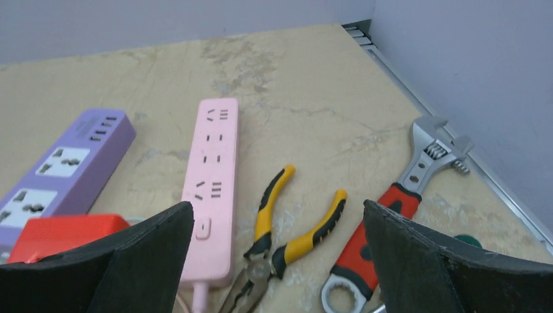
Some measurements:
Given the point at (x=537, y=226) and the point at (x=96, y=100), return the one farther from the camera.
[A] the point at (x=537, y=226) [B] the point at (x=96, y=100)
B
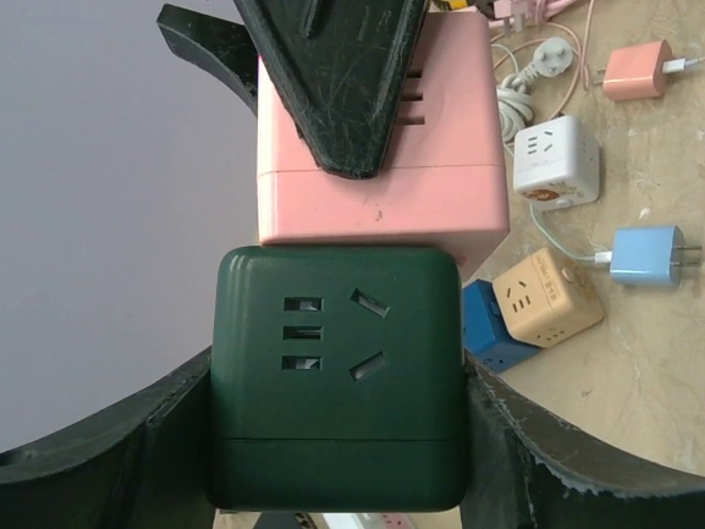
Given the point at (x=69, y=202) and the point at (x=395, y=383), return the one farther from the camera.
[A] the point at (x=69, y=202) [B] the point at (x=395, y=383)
A
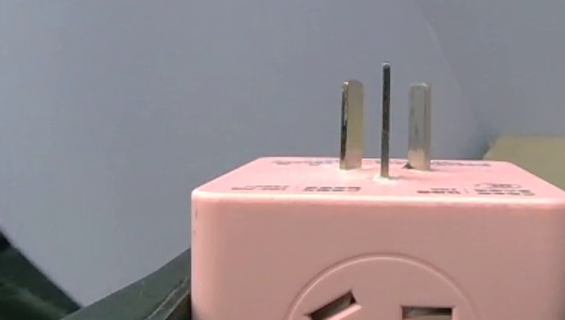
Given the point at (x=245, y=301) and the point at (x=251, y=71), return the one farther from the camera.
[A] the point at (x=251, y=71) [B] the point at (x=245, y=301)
A
